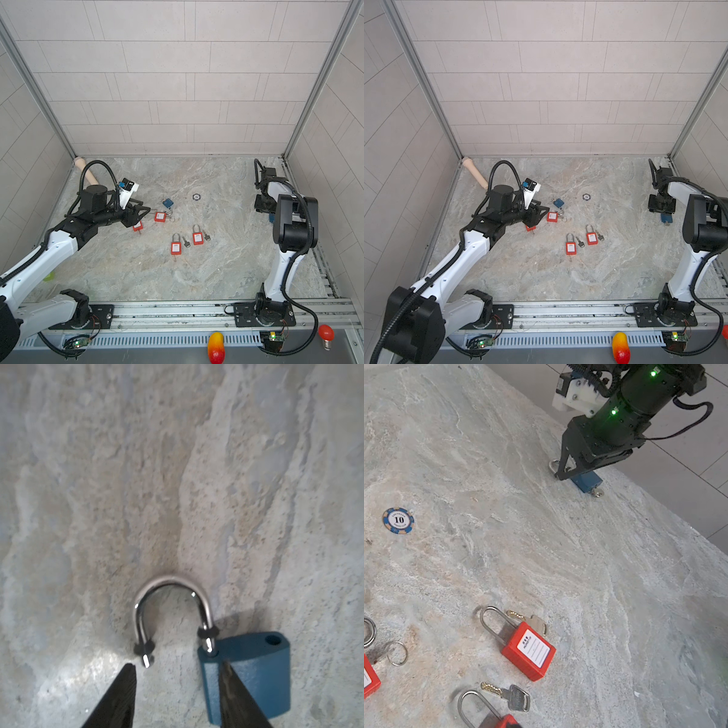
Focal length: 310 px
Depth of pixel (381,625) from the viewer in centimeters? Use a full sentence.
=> The distance from the camera to pixel (381,625) is 28.0 centimetres.
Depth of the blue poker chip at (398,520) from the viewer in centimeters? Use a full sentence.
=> The distance from the camera to the blue poker chip at (398,520) is 36.0 centimetres.
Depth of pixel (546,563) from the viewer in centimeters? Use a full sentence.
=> The distance from the camera to pixel (546,563) is 45.8 centimetres.
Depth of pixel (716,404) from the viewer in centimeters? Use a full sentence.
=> The distance from the camera to pixel (716,404) is 68.6 centimetres.
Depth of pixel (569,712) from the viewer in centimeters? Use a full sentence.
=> The distance from the camera to pixel (569,712) is 35.0 centimetres.
